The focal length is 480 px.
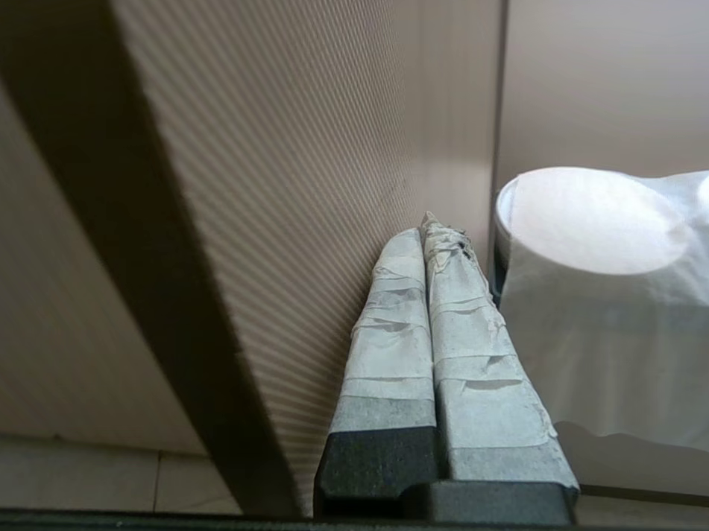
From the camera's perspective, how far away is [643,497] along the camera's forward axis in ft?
2.60

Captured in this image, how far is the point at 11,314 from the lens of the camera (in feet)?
2.54

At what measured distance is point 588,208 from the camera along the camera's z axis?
0.65 meters

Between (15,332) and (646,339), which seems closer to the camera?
(646,339)

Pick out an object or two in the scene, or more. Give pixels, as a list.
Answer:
- ribbed door panel [292,219]

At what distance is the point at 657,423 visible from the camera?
2.136ft

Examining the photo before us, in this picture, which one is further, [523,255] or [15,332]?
[15,332]

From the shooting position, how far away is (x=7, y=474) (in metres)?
1.03

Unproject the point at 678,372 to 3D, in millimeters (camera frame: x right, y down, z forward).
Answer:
(420, 140, 591)

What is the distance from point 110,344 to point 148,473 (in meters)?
0.37

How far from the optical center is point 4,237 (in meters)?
0.67

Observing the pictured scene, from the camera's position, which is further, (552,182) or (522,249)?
(552,182)

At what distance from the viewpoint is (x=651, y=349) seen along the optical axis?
22.79 inches

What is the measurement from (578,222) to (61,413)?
0.99m

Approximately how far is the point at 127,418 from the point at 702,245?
3.214 ft

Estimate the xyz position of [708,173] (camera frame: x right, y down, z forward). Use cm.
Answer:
(53.8, -14.0, 68.9)

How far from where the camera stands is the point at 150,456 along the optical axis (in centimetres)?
101.8

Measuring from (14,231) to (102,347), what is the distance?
0.22 metres
